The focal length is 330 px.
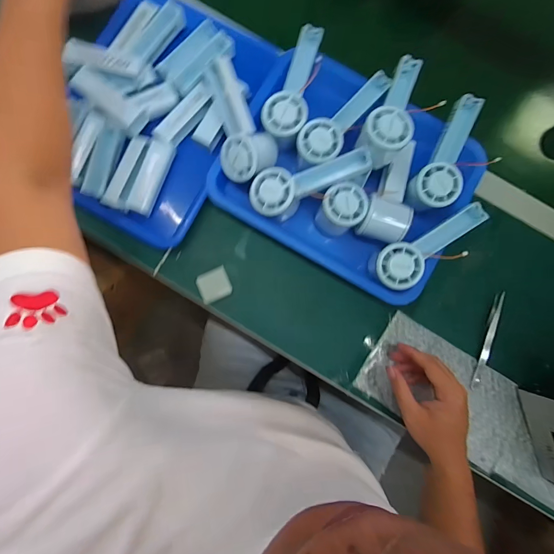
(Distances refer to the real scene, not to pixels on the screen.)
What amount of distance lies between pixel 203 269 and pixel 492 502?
3.201ft

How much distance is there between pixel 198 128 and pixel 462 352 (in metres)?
0.487

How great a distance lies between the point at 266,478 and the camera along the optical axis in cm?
23.9

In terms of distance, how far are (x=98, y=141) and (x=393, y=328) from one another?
1.604 ft

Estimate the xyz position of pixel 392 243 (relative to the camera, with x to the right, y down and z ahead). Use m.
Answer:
(0.147, -0.044, 0.429)

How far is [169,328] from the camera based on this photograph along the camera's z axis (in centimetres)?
115.5

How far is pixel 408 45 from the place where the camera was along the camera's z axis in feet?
2.979

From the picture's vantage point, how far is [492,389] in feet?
1.558

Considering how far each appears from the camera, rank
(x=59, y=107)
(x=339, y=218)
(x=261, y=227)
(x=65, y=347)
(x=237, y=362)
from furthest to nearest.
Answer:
(x=237, y=362) > (x=261, y=227) > (x=339, y=218) > (x=59, y=107) > (x=65, y=347)

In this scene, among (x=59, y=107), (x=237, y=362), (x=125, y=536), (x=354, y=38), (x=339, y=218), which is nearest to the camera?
(x=125, y=536)

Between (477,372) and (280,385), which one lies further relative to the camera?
(280,385)

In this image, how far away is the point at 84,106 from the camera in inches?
17.05

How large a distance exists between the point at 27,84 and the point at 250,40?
312 millimetres

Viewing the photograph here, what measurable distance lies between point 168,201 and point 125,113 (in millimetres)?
128

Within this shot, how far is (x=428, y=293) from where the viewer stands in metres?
0.484

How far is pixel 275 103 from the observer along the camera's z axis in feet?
1.396

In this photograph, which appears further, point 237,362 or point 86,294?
point 237,362

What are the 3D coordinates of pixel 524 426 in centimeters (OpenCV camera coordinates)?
(34.2, 20.7, 47.6)

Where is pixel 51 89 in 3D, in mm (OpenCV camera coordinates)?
(-218, -181, 299)

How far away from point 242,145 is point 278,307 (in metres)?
0.227

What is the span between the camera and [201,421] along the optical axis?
24.7 cm

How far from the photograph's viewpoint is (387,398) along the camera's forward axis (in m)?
0.463

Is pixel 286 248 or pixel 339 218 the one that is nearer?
pixel 339 218
